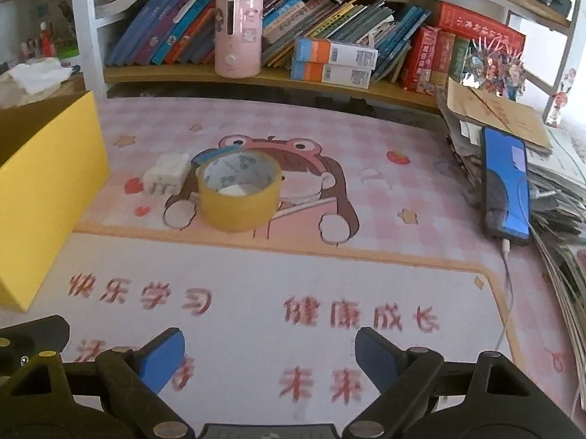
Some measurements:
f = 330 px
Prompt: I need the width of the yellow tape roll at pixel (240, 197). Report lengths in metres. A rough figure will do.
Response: 0.08

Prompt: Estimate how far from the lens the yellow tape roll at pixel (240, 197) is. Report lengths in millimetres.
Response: 302

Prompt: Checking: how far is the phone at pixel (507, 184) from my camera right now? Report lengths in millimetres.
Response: 342

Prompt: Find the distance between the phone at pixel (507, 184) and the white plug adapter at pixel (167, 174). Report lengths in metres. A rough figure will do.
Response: 0.42

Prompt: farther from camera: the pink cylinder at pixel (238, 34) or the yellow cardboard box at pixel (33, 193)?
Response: pink cylinder

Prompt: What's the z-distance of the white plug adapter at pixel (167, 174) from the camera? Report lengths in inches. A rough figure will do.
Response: 14

